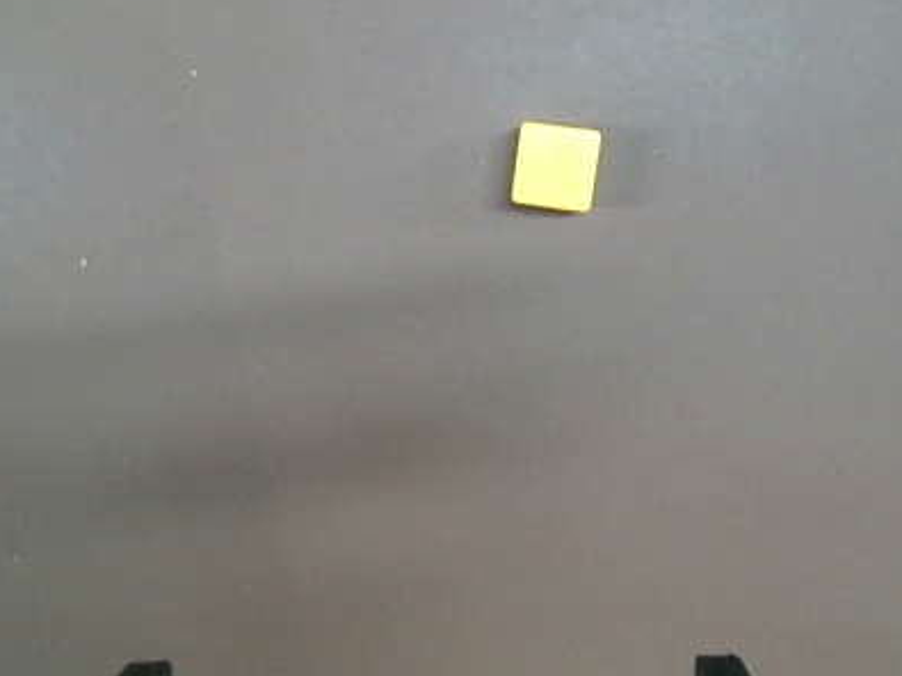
In reality, the block at pixel (558, 170) is 0.053m wide.
